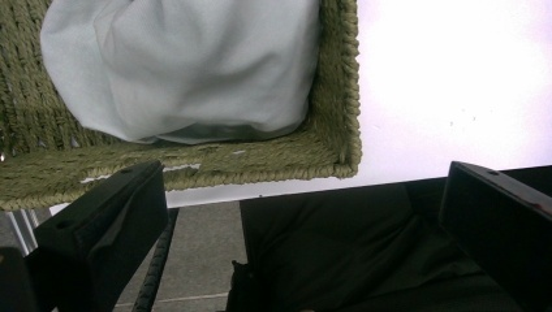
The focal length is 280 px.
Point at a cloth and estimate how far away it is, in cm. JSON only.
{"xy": [181, 70], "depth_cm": 11.9}
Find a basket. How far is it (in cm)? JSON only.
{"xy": [56, 154], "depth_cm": 22.9}
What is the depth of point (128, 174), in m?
0.080
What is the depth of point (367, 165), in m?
0.277
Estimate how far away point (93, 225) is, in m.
0.059
